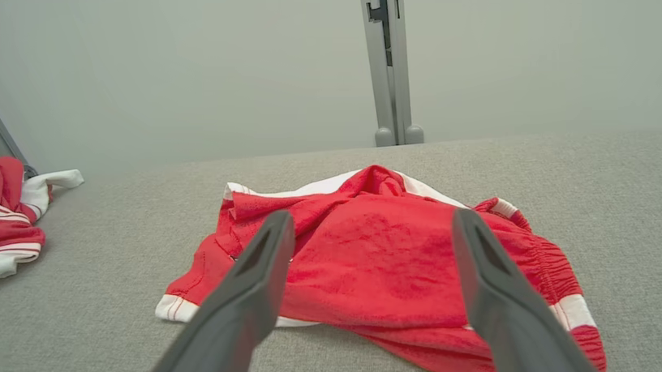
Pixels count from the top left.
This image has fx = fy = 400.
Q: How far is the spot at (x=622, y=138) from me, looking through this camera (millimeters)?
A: 471 millimeters
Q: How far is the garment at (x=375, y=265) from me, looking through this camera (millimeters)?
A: 286 millimeters
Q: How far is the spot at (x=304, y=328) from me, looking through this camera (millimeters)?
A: 298 millimeters
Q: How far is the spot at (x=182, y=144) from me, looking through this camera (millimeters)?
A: 1015 millimeters
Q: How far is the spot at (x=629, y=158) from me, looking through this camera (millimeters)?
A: 420 millimeters
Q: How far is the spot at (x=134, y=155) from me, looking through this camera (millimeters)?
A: 1057 millimeters
